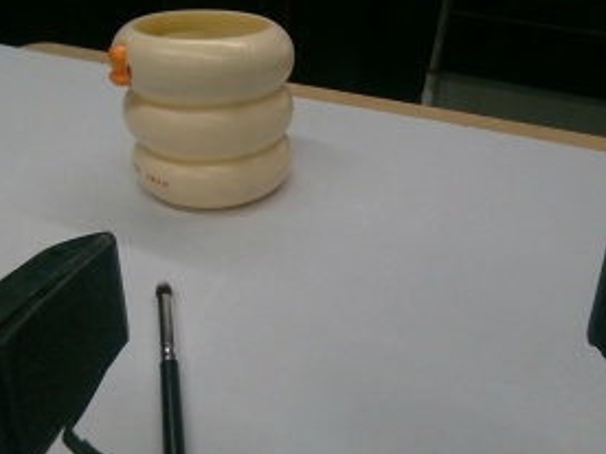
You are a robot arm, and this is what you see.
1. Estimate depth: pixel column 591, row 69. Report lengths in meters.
Approximately 1.403 meters.
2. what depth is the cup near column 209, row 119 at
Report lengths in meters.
0.254 meters.
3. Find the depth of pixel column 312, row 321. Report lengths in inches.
Maybe 8.6 inches.
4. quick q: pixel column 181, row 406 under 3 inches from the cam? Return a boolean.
false
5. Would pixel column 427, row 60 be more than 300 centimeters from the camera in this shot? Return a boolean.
false
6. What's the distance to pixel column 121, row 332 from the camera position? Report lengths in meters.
I'd estimate 0.086 meters.
